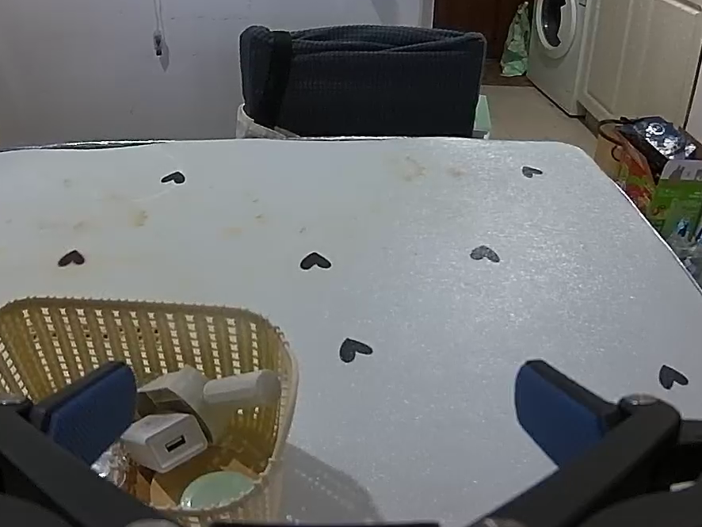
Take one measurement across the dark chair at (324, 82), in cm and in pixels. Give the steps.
Actual size: about 37.3 cm
Edges: (240, 82), (480, 82)
Size in the image = 480 - 240 = 240 px
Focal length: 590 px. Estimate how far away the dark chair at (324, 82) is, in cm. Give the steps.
Distance from the camera = focal length * actual size / size in the image = 590 * 37.3 / 240 = 91.7 cm
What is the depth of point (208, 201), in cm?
62.1
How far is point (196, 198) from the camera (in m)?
0.629
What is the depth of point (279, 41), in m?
0.839
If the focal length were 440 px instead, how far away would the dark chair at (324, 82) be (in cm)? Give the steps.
Distance from the camera = focal length * actual size / size in the image = 440 * 37.3 / 240 = 68.4 cm
